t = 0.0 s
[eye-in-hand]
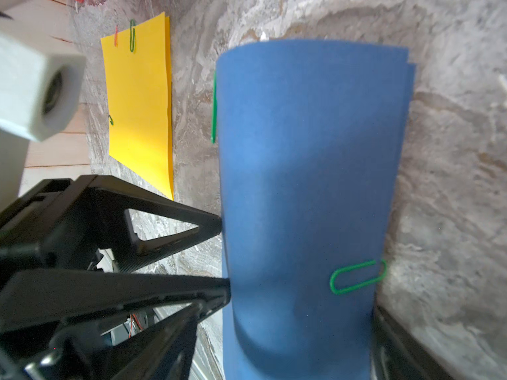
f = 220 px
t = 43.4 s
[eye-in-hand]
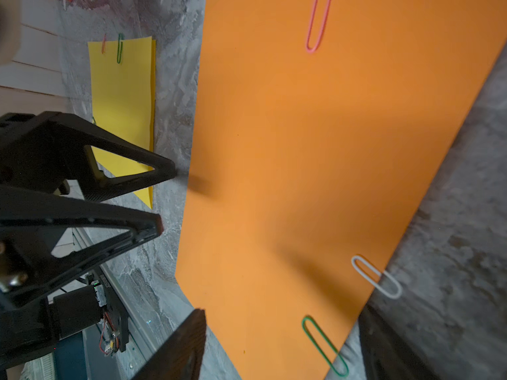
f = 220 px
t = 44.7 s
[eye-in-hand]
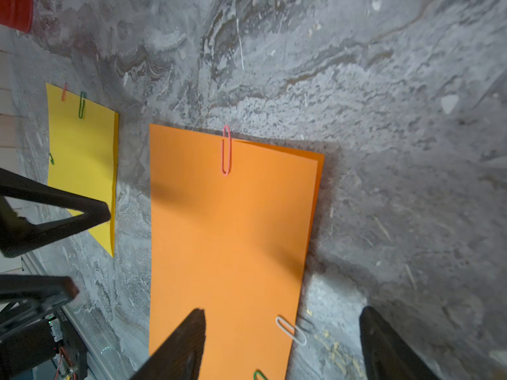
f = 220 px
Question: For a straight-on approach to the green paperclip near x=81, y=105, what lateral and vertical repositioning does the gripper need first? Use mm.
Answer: left by 232; up by 62

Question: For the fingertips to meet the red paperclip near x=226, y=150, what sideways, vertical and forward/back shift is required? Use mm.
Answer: left by 37; up by 50; forward by 73

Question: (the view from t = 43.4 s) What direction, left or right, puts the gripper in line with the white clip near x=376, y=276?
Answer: right

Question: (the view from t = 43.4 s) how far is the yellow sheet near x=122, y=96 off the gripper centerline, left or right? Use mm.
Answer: left by 182

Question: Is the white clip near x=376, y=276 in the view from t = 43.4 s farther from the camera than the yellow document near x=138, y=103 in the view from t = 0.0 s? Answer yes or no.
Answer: no

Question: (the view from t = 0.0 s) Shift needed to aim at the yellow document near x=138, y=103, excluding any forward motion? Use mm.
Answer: left by 164; up by 64

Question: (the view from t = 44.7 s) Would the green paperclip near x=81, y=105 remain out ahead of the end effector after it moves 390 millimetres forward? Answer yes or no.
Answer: no

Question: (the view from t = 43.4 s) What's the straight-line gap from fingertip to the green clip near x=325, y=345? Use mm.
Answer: 33

